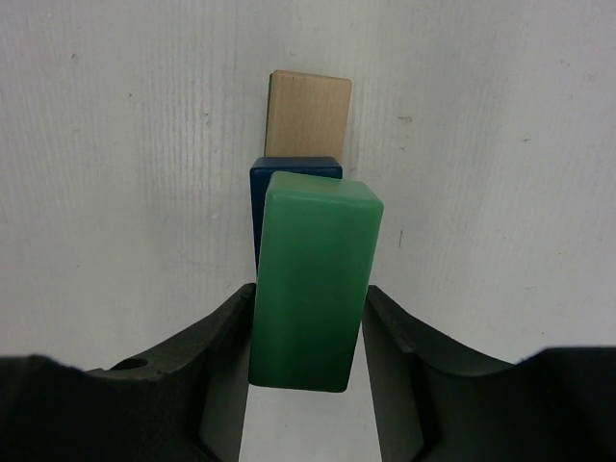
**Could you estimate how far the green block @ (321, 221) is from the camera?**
Approximately 3.8 inches.

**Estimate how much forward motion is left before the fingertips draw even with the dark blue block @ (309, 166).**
Roughly 0.6 inches.

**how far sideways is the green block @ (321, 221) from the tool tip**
0.1 inches right, roughly.

